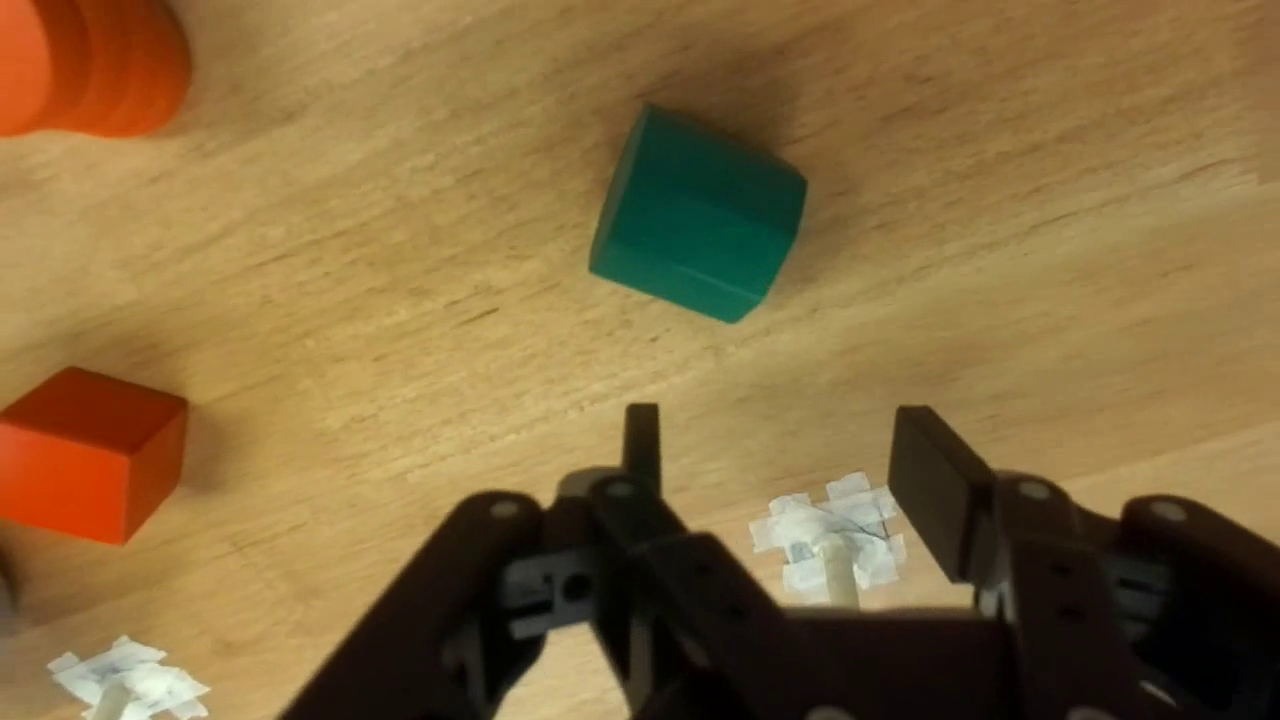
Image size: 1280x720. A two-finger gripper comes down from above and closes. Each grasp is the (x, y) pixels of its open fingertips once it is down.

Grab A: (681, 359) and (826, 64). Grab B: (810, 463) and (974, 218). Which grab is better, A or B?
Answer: A

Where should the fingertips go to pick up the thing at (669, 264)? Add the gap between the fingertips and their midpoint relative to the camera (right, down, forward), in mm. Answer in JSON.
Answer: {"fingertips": [[572, 157], [800, 247]], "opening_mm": 60, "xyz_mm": [11, -39, 177]}

